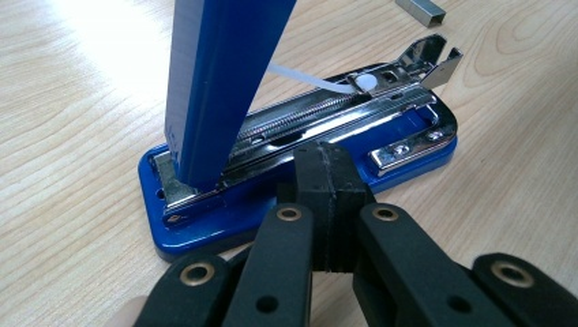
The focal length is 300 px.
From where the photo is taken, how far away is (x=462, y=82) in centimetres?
16.5

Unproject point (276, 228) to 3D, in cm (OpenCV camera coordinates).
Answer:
(-0.3, 1.4, 6.5)

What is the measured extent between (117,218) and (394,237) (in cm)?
10.5

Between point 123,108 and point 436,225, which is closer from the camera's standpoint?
point 436,225

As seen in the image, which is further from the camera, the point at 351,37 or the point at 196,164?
the point at 351,37

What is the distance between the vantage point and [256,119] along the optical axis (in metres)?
0.114

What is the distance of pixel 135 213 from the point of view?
117 mm

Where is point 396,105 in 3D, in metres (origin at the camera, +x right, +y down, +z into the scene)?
(0.043, -0.023, 0.118)

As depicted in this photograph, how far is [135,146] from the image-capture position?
0.445 feet

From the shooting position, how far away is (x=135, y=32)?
7.34 inches

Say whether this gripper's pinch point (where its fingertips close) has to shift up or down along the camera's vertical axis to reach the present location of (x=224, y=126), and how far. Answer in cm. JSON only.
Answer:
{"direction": "up", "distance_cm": 1.8}

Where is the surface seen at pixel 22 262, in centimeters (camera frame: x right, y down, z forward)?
(-9.6, 3.6, 10.6)

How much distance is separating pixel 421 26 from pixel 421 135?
114 millimetres

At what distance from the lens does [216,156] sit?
0.094 metres

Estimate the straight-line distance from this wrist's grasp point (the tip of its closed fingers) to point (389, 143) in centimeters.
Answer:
3.6

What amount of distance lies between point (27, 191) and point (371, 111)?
0.473 feet

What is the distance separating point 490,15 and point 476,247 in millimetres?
176

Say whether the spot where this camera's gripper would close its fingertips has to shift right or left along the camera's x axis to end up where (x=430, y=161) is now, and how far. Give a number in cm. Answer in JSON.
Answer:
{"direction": "right", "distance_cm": 4.9}

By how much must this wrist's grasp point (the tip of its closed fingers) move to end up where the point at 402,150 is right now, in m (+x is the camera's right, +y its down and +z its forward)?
(0.035, -0.013, 0.004)

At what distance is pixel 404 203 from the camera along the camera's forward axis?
0.122 metres

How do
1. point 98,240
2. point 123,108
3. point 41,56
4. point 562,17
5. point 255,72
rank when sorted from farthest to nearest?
1. point 562,17
2. point 41,56
3. point 123,108
4. point 98,240
5. point 255,72

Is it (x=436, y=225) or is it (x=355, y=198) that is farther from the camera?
(x=436, y=225)

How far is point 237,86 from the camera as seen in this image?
2.94 inches

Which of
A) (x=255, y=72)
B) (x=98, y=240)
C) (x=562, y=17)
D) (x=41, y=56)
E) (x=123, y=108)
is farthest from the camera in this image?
(x=562, y=17)

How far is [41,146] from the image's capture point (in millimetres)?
135

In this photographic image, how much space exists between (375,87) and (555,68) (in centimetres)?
13.5

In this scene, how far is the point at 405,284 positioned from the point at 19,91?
0.200m
